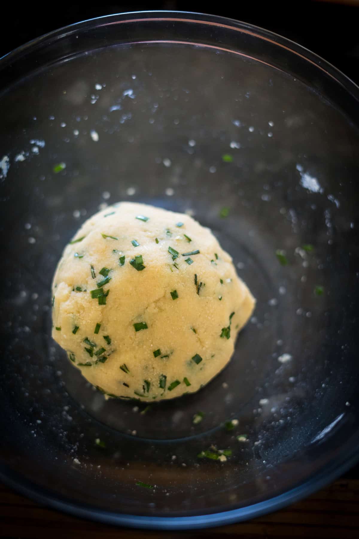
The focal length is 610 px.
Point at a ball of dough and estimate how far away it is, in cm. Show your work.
Pixel: (147, 302)
Endpoints: (83, 225), (210, 378)
Span in pixels = √((210 - 83)² + (378 - 225)²) = 199 px
Real span ≈ 11.5 cm
Distance from the camera = focal length · real span / span in pixels = 610 · 11.5 / 199 = 35.3 cm
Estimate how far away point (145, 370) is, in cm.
35.0
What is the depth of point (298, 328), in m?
0.410
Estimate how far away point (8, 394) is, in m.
0.358
